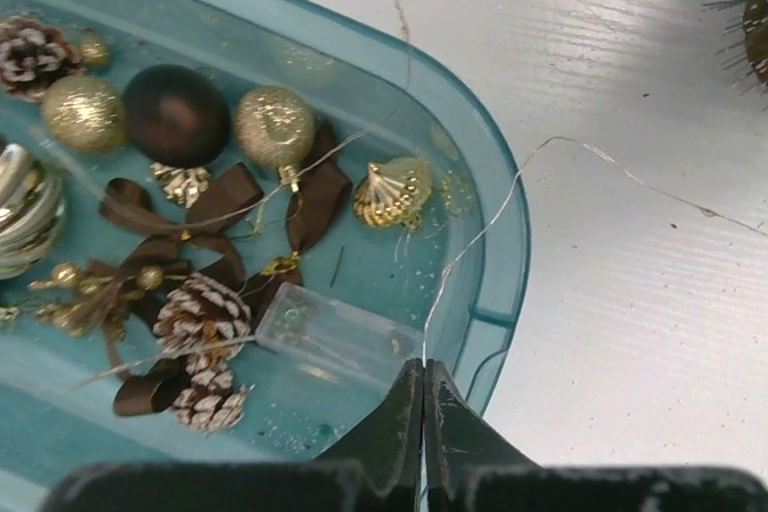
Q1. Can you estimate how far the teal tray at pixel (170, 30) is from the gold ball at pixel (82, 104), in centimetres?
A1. 6.0 centimeters

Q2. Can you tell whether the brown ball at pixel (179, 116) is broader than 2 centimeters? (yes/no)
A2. yes

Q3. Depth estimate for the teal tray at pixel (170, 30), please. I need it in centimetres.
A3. 26.8 centimeters

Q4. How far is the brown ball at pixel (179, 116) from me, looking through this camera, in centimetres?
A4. 23.4 centimeters

